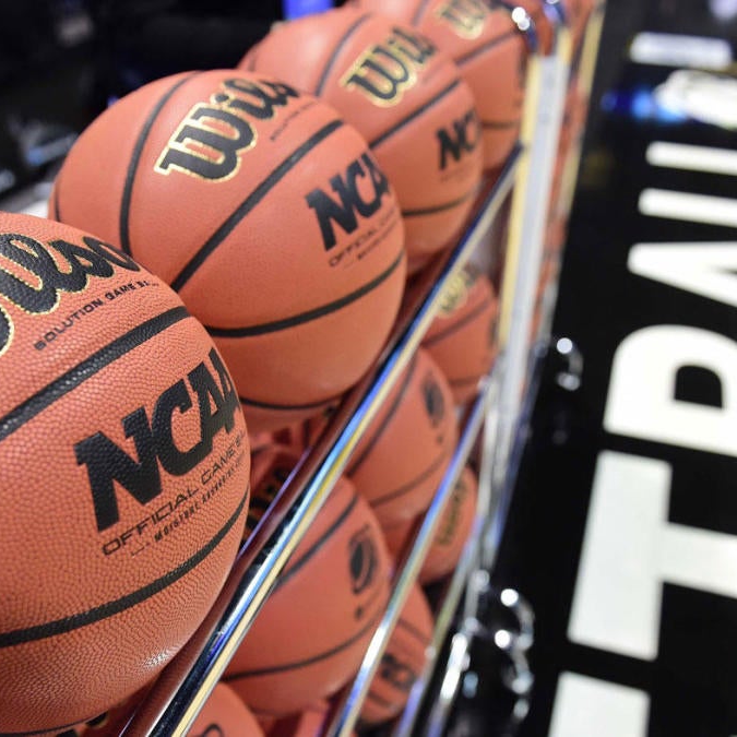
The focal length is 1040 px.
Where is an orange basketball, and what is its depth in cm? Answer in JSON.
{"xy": [250, 227], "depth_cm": 66.1}
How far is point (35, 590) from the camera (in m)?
0.45
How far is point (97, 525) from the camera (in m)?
0.46
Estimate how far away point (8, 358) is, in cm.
45.7
